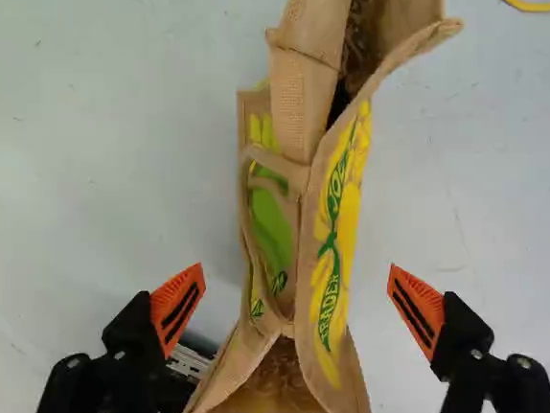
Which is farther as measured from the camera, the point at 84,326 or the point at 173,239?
the point at 84,326

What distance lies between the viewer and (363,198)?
1.480 feet

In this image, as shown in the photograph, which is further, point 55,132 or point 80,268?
point 80,268

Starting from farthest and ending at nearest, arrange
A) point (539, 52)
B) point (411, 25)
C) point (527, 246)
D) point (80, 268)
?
point (80, 268) → point (527, 246) → point (539, 52) → point (411, 25)

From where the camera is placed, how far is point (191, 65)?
41.7 cm

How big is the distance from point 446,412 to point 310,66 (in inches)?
7.37

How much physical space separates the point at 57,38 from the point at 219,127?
0.306m

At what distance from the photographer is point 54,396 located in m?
0.090

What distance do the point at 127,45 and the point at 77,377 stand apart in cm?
49.4

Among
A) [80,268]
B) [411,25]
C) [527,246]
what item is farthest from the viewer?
[80,268]

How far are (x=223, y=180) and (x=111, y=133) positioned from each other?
0.219 meters

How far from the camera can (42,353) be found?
2.126 ft

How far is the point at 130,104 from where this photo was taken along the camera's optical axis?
446 mm

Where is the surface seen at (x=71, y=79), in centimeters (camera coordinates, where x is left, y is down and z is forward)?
(35.6, -22.3, 44.3)

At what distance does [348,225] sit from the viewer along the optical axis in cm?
31.8

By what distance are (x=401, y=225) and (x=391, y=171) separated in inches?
4.73

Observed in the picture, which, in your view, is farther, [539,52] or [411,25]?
[539,52]

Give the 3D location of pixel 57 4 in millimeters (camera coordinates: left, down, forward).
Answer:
(359, -335, 411)

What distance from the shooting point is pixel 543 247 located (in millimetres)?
439

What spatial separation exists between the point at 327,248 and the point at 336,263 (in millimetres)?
44

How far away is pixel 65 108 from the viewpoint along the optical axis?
1.502ft

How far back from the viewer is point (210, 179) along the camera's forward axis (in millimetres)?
469

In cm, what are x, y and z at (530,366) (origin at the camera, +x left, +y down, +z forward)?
(-11.1, 6.9, 8.1)
